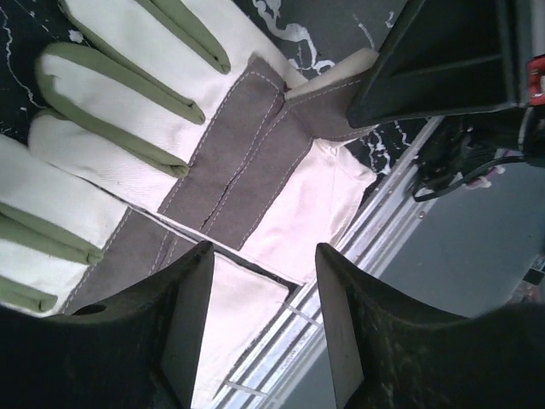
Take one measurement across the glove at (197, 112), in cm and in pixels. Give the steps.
Physical size ≈ 25.1 cm
Edges: (53, 44), (363, 190)
Size in pixels = √((363 − 53)² + (190 − 44)²) = 343 px
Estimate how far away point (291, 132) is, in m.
0.249
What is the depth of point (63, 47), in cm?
16.8
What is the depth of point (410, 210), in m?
0.383
